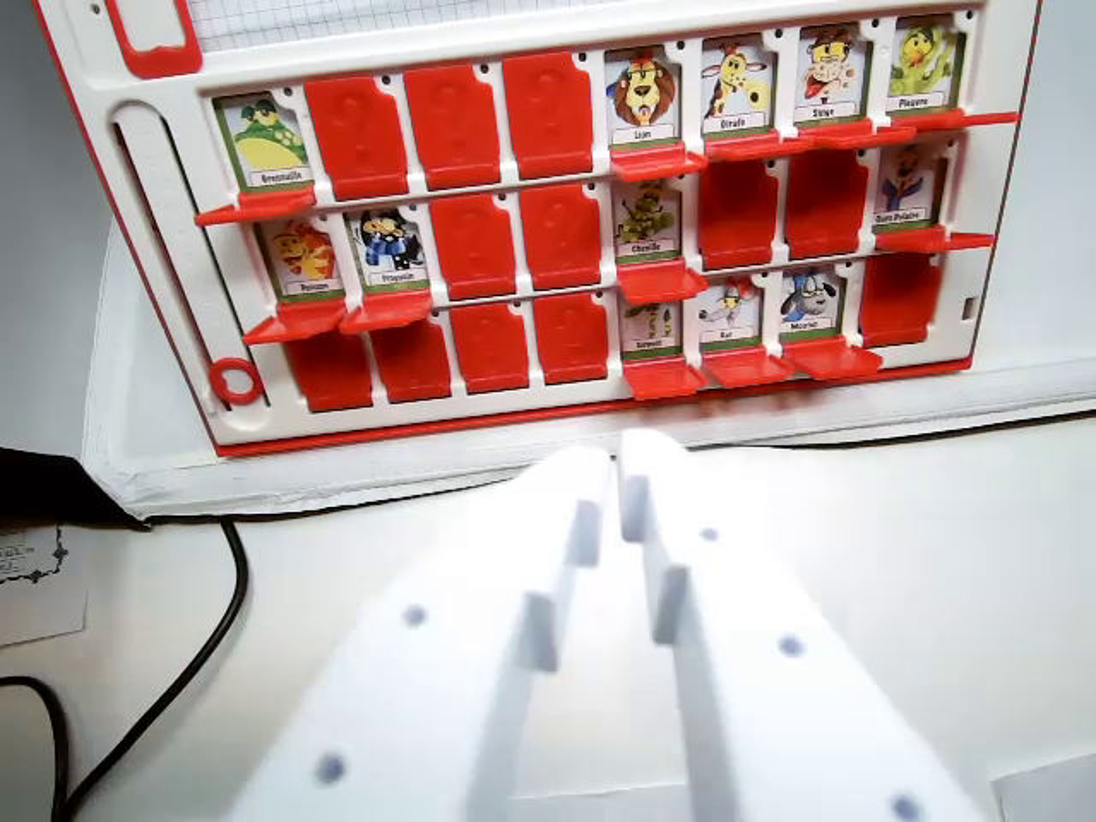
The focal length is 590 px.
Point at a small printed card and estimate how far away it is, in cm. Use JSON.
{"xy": [36, 584], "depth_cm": 25.2}
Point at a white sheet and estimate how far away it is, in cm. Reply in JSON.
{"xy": [129, 437], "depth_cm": 26.3}
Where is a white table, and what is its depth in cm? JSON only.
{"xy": [959, 564], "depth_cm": 24.1}
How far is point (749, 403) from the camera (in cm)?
25.3
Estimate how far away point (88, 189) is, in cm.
28.8
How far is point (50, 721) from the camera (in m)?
0.23
